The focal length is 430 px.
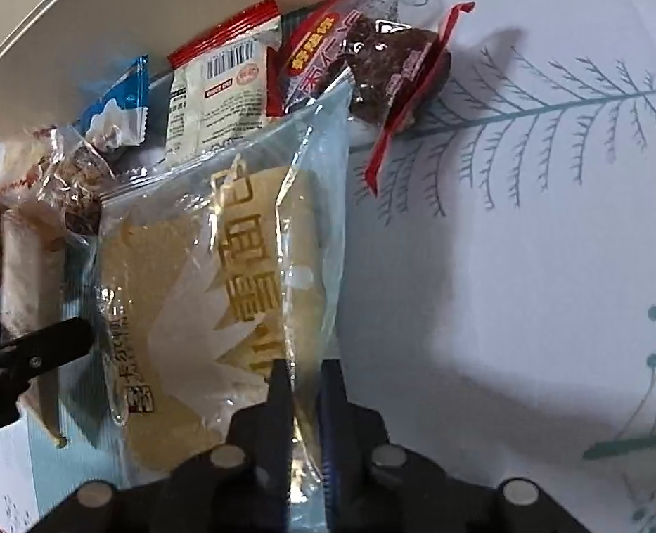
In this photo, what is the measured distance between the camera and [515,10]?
0.138 meters

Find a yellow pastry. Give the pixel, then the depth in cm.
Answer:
(218, 282), 13.4 cm

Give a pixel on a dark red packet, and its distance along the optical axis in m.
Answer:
(387, 55), 0.133 m

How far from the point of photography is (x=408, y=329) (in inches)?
5.58

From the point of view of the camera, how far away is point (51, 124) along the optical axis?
234mm

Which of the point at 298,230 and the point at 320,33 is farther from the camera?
the point at 320,33

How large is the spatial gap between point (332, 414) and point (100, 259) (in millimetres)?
120

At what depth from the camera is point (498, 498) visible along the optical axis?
6.9 cm

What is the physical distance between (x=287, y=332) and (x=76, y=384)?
16.6cm

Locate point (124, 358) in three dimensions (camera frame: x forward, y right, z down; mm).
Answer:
(150, -78, 36)

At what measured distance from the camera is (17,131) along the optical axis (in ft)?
0.766

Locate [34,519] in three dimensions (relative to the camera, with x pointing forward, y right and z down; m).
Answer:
(0.225, -0.216, 0.193)

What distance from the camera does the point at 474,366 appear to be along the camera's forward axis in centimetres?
13.1

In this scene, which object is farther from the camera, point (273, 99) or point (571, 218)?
point (273, 99)

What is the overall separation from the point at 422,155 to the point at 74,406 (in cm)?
22.7

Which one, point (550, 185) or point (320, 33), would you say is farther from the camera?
point (320, 33)

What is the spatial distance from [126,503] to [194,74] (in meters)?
0.178

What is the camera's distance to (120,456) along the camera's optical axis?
0.188m

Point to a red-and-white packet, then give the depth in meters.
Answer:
[226, 84], 0.169 meters

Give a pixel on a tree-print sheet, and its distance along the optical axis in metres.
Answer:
[618, 196], 0.117 metres

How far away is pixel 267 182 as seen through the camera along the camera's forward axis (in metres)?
0.132
